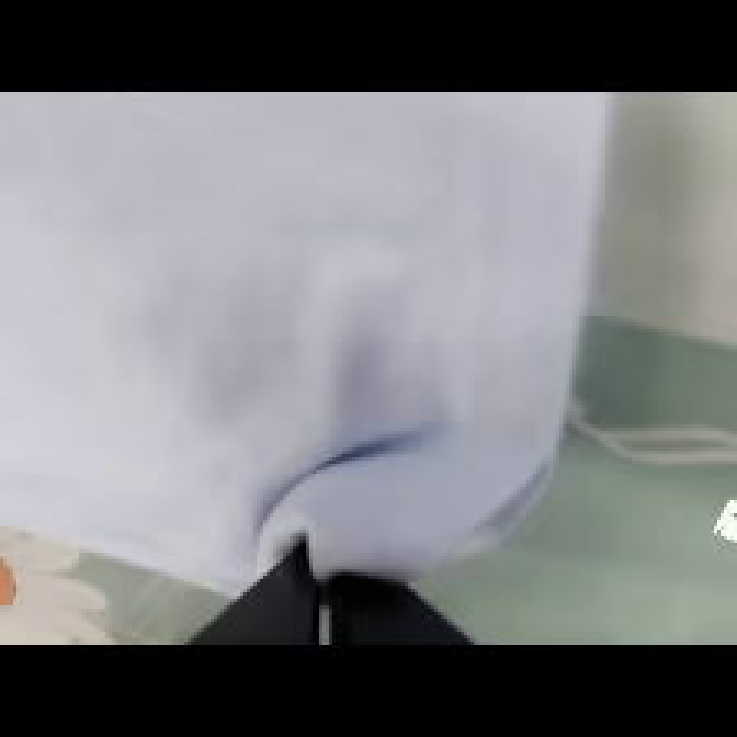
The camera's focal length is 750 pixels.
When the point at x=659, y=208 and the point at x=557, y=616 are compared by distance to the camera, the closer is the point at x=659, y=208.
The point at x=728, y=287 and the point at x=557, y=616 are 8.8 centimetres apart.
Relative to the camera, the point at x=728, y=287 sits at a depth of 12.2 centimetres.
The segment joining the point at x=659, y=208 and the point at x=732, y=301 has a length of 1.9 centimetres.
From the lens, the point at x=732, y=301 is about 12.3 centimetres away.
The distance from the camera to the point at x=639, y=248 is 12.5 centimetres.
